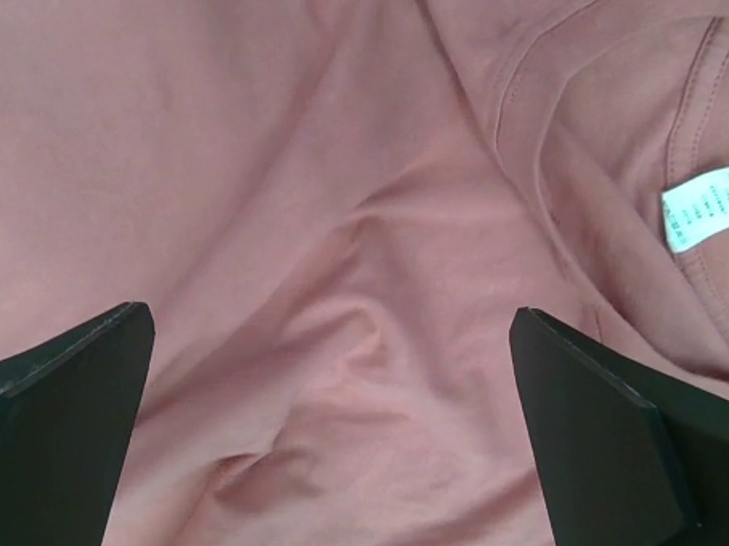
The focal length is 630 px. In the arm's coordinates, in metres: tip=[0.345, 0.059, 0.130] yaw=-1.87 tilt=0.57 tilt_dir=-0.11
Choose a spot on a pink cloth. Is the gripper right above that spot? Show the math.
Pink cloth: at (347, 110)
Where the gripper would land: (367, 199)
Error right in the picture ≈ -0.008 m
Error up in the picture ≈ 0.037 m
Picture right, in the arm's axes = (cos(yaw), sin(yaw)) = (cos(-1.87), sin(-1.87)) = (-0.295, -0.956)
Picture up, in the arm's axes = (-sin(yaw), cos(yaw)) = (0.956, -0.295)
Move = error right · picture right + error up · picture up = -0.008 · (-0.295, -0.956) + 0.037 · (0.956, -0.295) = (0.038, -0.003) m
Goal = tip + move = (0.345, 0.059) + (0.038, -0.003) = (0.383, 0.056) m
Distance to move = √(0.038² + (-0.003)²) = 0.038 m
Lined up (within 0.02 m)? 0.038 ≥ 0.02, so no
